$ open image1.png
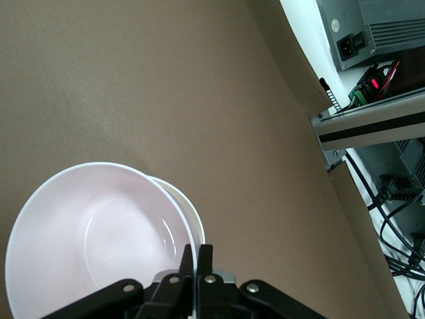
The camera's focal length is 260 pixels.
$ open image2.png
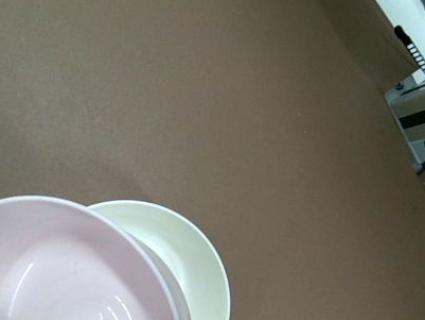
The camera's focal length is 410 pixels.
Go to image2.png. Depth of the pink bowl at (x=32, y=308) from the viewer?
Around 17 cm
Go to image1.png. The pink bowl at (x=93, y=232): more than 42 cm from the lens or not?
No
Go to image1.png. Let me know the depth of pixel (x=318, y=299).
Around 32 cm
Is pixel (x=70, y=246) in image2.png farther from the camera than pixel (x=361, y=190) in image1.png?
No
